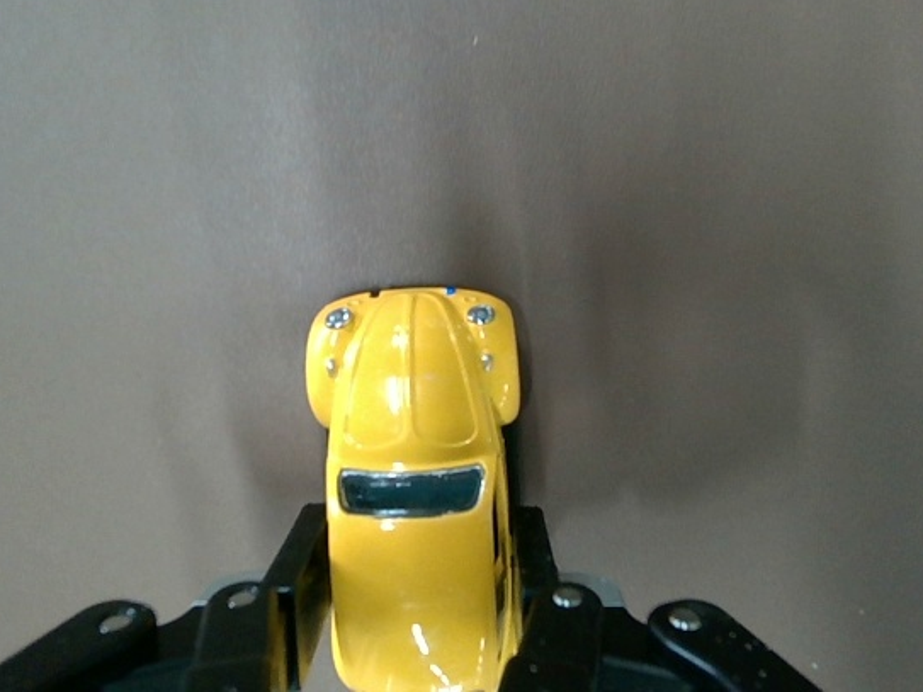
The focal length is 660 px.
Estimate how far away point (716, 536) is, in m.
0.162
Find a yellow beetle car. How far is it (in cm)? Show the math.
Pixel: (413, 390)
Opposite edges: (328, 490), (506, 489)
Size in pixels = sqrt((506 - 328)^2 + (490 - 489)^2) = 178 px
Actual size: about 3.7 cm
Distance from the camera = focal length * actual size / size in pixels = 660 * 3.7 / 178 = 13.7 cm
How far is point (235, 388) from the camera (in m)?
0.159
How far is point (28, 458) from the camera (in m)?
0.163
